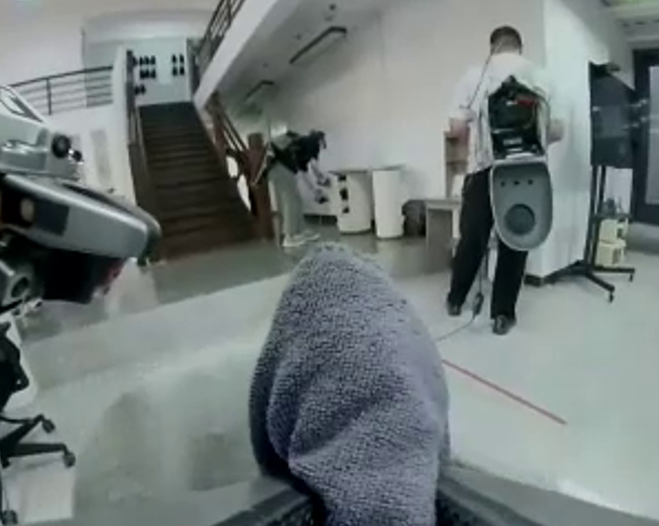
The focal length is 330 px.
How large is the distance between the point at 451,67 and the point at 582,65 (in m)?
1.245

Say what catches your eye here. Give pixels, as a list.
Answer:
- cloth [351, 396]

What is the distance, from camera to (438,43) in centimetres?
300.2

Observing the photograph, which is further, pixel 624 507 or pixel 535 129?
pixel 535 129

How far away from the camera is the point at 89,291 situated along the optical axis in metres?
0.226

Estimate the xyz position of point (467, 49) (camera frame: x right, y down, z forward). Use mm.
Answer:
(1207, -2019, 2748)

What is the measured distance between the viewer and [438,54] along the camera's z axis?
3037mm

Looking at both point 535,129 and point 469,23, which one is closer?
point 535,129

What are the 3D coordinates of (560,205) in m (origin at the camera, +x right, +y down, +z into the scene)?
(1.981, -0.553, 2.530)

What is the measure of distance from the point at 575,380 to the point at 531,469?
26.30 inches

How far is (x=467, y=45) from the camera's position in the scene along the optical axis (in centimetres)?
273.0

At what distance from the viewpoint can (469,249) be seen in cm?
201.4

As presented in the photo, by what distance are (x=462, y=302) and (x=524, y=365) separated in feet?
2.458

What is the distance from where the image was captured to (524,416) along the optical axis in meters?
1.183

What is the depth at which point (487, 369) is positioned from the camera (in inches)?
61.83

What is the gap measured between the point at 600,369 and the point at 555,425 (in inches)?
22.18

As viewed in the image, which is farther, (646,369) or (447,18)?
(447,18)

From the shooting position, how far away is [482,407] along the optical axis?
50.94 inches
